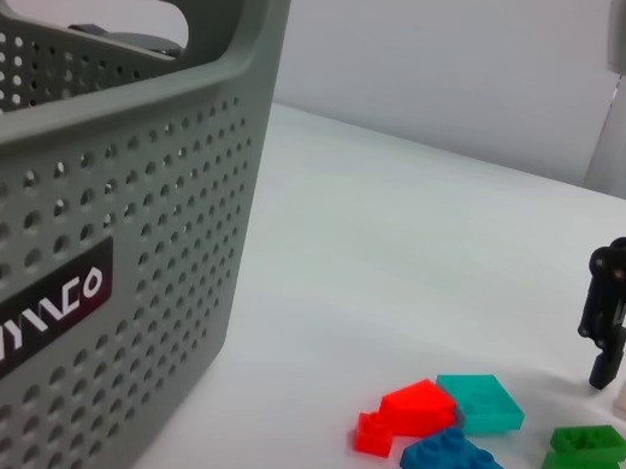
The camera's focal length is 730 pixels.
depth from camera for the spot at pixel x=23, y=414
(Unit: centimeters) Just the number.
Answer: 19.2
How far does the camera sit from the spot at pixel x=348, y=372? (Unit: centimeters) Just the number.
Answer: 37.6
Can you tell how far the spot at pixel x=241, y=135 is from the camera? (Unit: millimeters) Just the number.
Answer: 285
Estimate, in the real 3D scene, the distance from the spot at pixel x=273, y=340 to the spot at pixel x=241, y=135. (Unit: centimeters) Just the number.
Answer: 14.2
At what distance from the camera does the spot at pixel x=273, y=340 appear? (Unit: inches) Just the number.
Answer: 15.3
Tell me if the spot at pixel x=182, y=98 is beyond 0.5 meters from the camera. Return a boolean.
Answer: False
